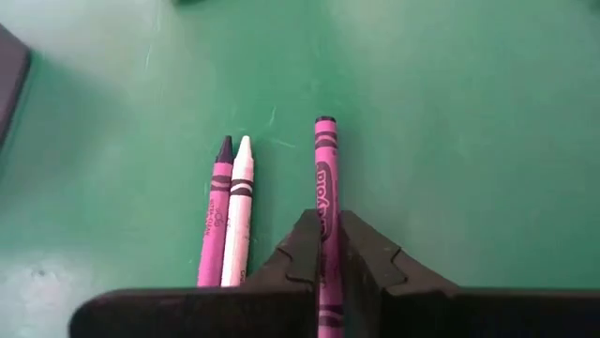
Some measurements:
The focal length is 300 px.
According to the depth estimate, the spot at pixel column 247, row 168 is 12.0 cm from the camera.
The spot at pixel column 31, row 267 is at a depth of 13.2 cm.
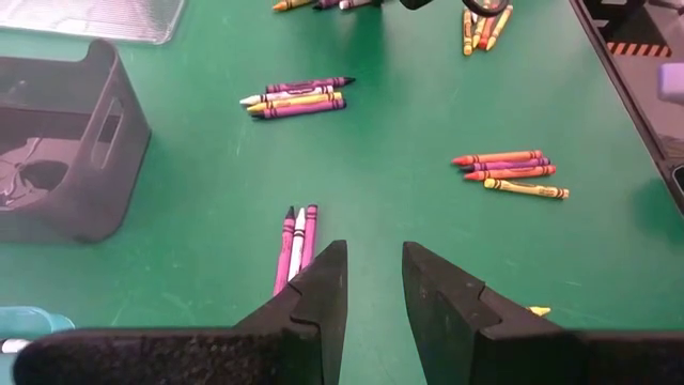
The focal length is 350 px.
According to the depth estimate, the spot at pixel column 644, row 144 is 36.6 cm from the camera.
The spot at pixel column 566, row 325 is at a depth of 27.2 cm.
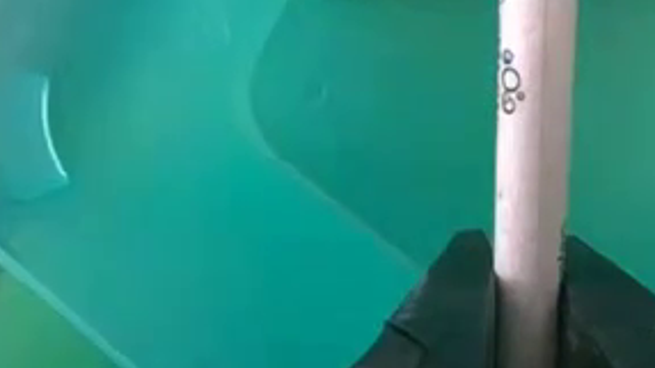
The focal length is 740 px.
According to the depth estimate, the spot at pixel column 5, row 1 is 11.7 cm from the camera.
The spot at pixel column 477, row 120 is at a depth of 14.5 cm.
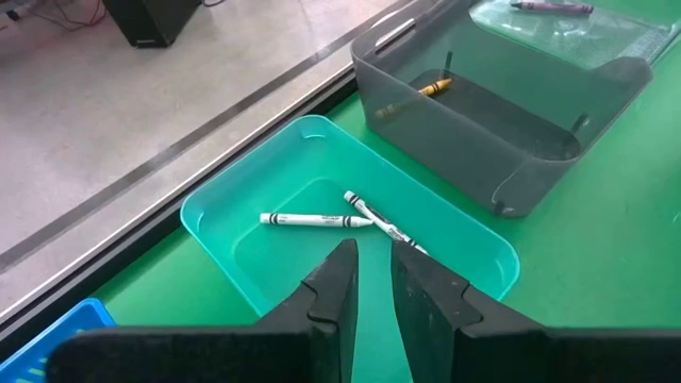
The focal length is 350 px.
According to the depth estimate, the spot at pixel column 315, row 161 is 29.5 cm from the camera.
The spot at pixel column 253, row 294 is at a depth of 25.6 cm.
